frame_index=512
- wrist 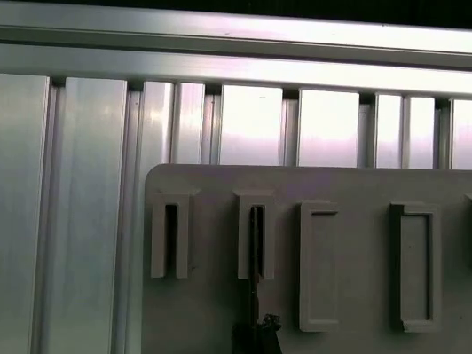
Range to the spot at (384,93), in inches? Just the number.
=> 7.2
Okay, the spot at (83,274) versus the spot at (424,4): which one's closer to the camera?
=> spot at (83,274)
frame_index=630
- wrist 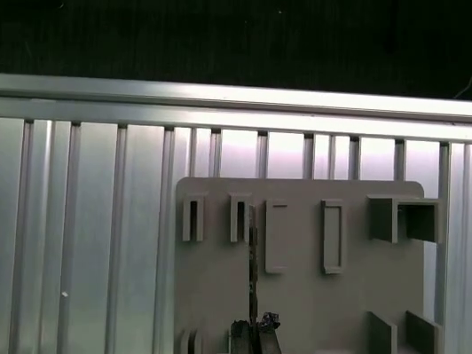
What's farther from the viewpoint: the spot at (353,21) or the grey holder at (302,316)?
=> spot at (353,21)
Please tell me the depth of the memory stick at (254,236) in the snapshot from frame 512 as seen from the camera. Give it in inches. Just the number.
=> 6.0
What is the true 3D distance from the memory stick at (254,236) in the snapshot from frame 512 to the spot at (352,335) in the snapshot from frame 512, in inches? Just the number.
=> 2.9
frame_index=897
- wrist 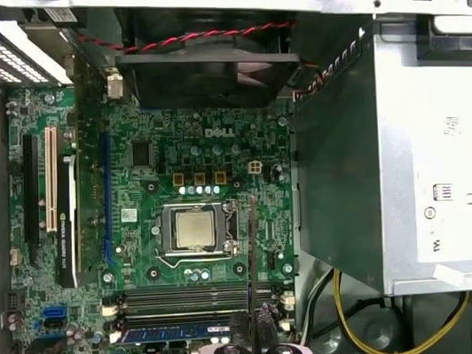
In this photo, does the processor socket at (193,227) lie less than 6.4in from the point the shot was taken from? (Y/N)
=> N.
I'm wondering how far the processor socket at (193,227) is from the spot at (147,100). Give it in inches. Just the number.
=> 4.7
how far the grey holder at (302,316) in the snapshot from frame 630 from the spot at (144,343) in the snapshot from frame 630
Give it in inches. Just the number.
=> 5.3
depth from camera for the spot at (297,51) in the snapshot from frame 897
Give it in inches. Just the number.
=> 8.6
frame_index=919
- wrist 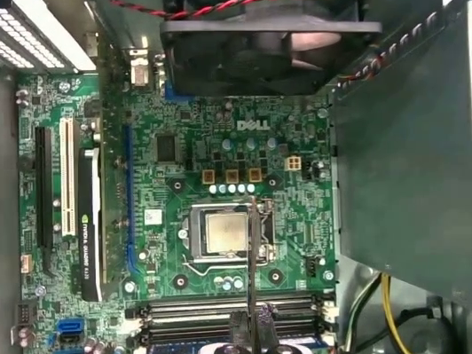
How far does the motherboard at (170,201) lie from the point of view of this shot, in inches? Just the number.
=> 10.8
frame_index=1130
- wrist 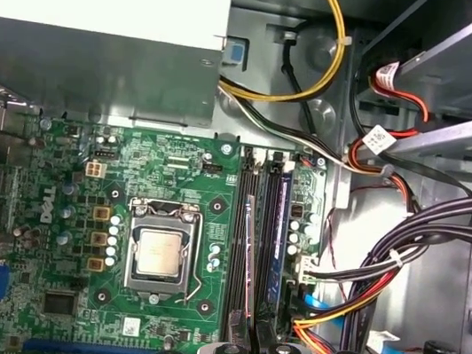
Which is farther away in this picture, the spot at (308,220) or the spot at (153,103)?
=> spot at (308,220)
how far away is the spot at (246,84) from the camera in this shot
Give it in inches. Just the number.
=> 11.1
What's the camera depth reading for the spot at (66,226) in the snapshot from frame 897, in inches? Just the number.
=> 9.0
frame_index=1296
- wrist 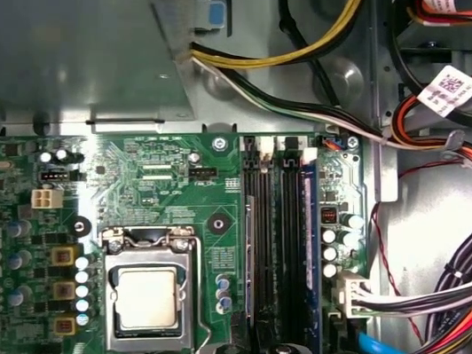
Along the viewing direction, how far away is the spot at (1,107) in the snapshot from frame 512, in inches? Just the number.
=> 6.8
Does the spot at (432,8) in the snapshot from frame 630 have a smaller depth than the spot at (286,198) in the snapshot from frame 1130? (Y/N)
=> N.
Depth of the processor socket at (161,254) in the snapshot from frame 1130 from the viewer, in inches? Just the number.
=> 9.8
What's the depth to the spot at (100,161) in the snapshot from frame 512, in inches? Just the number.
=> 6.9
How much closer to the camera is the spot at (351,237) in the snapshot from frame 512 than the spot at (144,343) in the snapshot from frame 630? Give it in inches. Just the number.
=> 4.5
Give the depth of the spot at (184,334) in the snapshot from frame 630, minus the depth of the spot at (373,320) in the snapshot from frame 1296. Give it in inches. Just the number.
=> 3.0
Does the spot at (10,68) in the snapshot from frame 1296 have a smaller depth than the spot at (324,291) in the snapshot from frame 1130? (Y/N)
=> Y.
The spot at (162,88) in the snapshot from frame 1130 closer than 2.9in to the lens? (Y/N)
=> N.
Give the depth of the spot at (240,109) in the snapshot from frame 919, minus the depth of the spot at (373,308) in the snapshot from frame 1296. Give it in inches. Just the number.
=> 4.9
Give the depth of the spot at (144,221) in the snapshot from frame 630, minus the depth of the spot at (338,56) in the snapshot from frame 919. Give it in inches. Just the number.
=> 4.3
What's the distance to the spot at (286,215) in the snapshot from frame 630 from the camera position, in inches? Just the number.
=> 11.1
